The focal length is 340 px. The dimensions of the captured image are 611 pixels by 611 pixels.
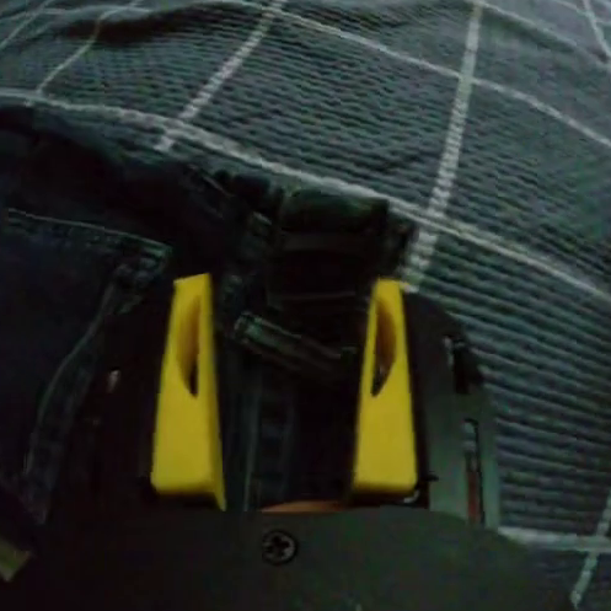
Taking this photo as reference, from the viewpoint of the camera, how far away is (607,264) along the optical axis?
313 millimetres

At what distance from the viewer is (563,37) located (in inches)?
17.21

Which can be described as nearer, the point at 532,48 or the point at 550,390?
the point at 550,390

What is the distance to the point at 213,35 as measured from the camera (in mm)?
409

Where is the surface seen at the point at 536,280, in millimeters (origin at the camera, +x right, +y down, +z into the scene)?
(235, -22, 306)

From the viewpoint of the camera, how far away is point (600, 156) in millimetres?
356

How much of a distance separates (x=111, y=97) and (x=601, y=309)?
664 millimetres

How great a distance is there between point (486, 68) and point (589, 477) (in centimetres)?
54.7

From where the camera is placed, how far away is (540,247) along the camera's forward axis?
315 mm

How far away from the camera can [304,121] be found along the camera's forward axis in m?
0.362

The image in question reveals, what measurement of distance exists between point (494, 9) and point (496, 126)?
1.216 feet

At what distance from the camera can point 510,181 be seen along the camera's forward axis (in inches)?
13.34

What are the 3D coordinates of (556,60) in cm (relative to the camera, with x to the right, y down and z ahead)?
(44.4, -42.0, 41.4)

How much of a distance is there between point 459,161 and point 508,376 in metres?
0.237

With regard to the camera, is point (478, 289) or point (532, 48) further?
point (532, 48)

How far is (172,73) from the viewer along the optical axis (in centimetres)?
38.5

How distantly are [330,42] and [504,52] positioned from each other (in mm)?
294

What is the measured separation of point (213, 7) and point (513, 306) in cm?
61.7

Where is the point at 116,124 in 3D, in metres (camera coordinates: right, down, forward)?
(-0.240, -0.225, 0.360)

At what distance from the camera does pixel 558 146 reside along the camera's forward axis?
357 millimetres

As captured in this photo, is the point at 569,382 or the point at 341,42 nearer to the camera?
the point at 569,382
